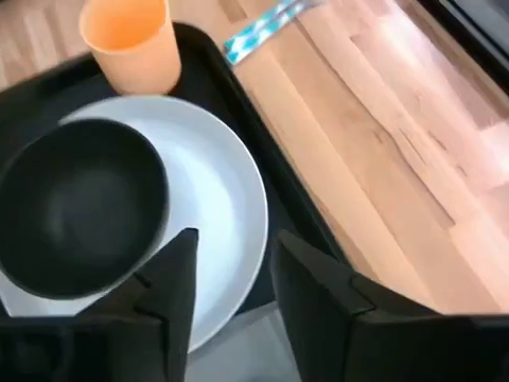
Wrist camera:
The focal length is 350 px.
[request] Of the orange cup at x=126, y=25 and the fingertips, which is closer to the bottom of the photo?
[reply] the fingertips
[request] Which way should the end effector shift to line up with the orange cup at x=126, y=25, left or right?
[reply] left
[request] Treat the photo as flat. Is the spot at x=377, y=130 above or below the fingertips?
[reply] above
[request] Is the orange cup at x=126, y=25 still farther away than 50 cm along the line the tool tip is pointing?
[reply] no
